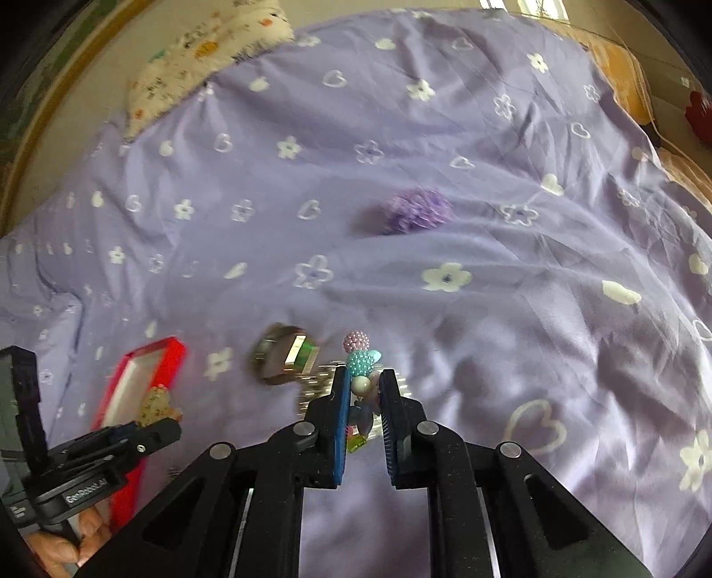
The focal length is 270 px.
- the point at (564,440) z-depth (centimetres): 9.7
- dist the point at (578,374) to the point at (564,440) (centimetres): 5.8
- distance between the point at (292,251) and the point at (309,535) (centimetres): 31.1
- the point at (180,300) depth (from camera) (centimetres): 39.2
